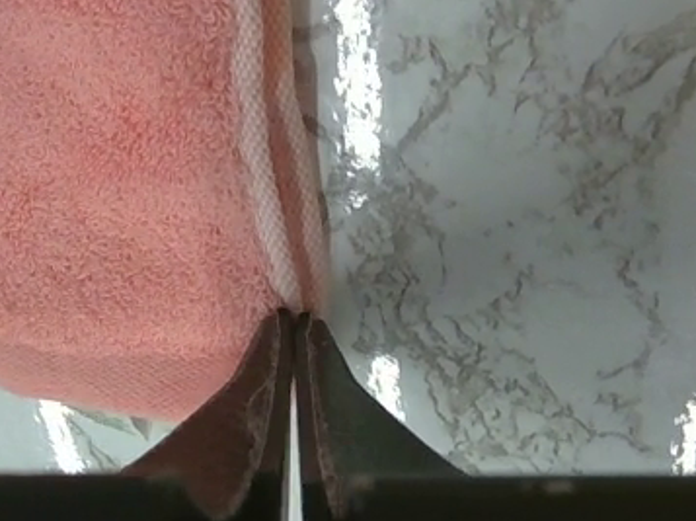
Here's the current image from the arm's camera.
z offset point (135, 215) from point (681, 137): 3.3 cm
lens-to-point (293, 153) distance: 13.3 cm
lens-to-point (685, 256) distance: 12.1 cm
